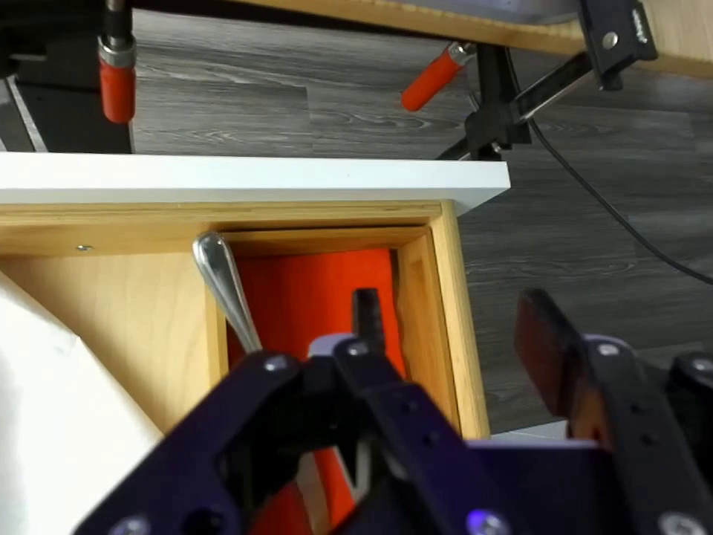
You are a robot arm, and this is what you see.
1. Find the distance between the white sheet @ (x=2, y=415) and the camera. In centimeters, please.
32.4 cm
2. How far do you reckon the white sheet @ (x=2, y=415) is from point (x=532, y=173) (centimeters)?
139.9 cm
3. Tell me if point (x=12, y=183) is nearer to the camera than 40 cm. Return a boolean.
True
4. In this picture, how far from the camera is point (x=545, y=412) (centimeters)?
135.3 cm
